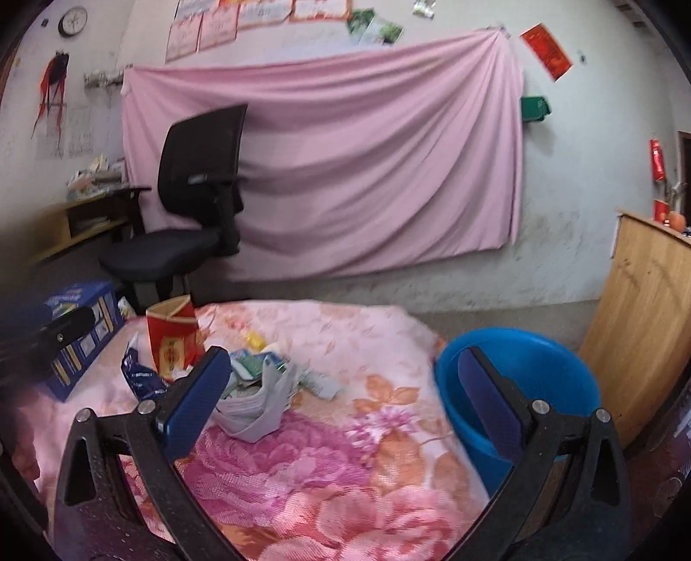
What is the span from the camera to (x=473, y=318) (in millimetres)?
1250

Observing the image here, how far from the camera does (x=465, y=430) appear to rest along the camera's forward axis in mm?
224

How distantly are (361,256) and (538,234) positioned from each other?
101.3cm

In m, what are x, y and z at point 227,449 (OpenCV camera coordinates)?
(-0.087, 0.135, 0.158)

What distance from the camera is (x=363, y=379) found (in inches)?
10.41

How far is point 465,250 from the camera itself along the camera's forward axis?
112.7 cm

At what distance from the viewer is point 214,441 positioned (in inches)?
6.36

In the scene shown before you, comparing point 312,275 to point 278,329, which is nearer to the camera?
point 278,329

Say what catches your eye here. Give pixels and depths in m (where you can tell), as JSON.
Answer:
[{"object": "blue plastic bucket", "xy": [550, 370], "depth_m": 0.326}, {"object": "black office chair", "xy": [189, 202], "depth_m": 0.943}, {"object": "red paper bag", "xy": [171, 340], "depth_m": 0.229}, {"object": "pink floral cloth", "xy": [345, 474], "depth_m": 0.153}, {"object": "crumpled blue wrapper", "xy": [141, 380], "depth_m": 0.191}, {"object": "wooden cabinet", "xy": [648, 337]}]

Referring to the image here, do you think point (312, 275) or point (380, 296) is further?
point (380, 296)

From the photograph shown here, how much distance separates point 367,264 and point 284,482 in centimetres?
104.5

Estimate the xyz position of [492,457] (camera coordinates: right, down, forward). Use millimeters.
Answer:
(160, 192, 195)

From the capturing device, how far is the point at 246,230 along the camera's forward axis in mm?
1070

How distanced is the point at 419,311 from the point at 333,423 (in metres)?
1.193

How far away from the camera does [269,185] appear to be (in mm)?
1022

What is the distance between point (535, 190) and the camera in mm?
1064

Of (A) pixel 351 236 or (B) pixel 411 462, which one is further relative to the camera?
(A) pixel 351 236

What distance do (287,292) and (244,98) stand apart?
92.0 centimetres
